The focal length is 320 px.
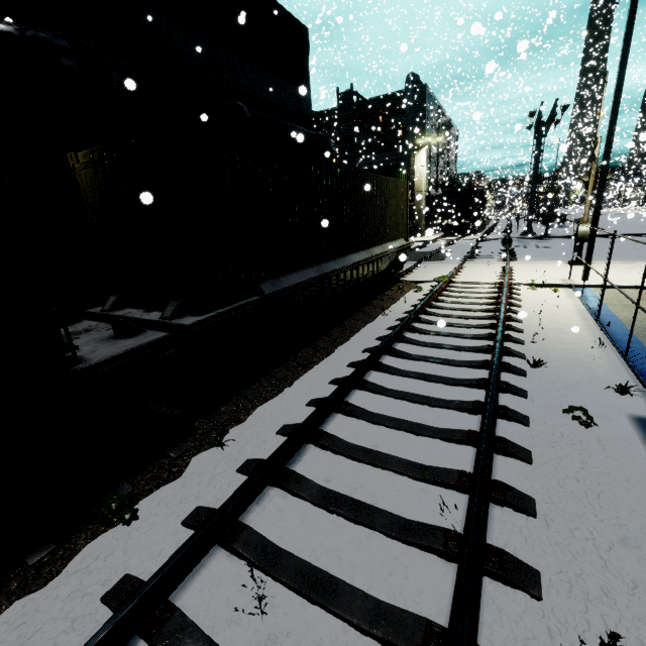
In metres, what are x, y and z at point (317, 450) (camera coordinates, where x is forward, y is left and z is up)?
(4.08, 0.07, -1.61)

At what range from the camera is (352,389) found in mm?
5301

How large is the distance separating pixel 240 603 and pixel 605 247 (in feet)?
89.3

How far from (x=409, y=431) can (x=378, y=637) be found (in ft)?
7.70

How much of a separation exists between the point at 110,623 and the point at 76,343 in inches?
125

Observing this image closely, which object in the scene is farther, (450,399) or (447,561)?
(450,399)

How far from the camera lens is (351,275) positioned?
9750 mm

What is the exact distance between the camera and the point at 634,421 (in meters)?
4.39

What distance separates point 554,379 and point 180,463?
6.02 metres

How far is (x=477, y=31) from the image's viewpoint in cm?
415

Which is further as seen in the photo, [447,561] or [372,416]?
[372,416]

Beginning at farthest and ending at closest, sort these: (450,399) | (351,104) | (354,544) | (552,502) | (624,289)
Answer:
(351,104) → (624,289) → (450,399) → (552,502) → (354,544)

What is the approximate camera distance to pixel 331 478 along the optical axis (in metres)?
3.64

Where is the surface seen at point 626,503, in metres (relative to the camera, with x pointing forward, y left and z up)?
(3.21, -3.01, -1.79)

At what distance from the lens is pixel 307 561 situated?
2.74 metres

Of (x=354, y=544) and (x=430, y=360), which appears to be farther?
(x=430, y=360)

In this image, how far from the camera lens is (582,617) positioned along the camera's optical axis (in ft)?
7.59

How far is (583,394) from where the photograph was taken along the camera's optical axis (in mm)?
5078

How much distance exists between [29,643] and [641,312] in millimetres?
12317

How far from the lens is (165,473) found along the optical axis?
403 cm

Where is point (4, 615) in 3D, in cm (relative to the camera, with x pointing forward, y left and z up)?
(265, 261, -240)

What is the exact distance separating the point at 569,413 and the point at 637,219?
57.1 metres

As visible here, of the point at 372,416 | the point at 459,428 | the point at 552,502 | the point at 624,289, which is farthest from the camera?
the point at 624,289
